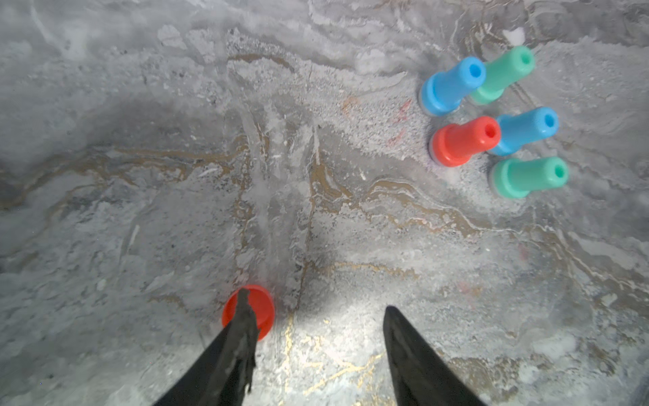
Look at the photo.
Someone told to hand over the right one of the red stamp at <463, 140> and the red cap at <263, 309>, as seen in this photo, gives the red stamp at <463, 140>. Was that wrong?
=> no
To touch the red stamp at <463, 140> and then the red cap at <263, 309>, should the gripper travel to the right or left?
=> left
If the photo is revealed on screen with an upward wipe, which of the red cap at <263, 309> or the red stamp at <463, 140> shows up first?
=> the red cap
